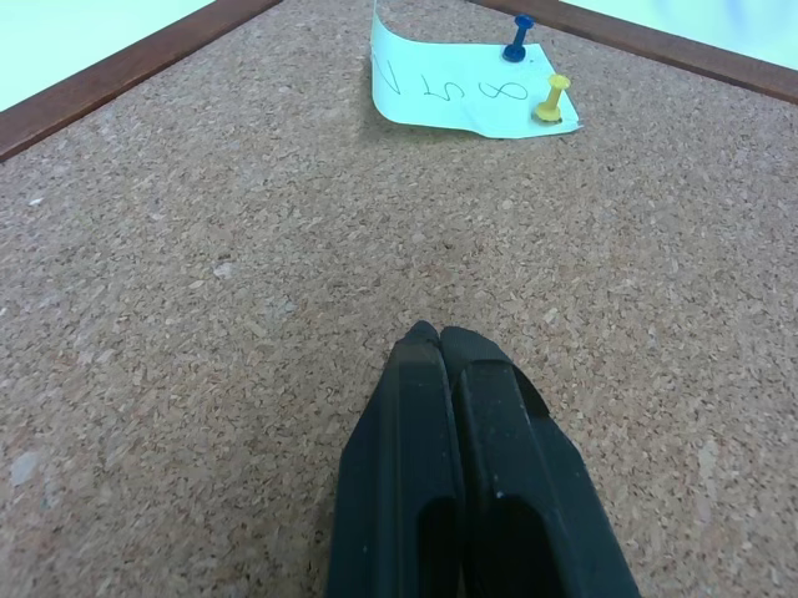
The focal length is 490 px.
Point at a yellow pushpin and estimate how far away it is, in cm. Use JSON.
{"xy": [549, 102], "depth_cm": 14.9}
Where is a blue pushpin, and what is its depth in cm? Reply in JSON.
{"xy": [518, 37], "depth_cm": 16.7}
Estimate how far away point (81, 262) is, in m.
0.116
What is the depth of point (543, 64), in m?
0.172
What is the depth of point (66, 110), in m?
0.147
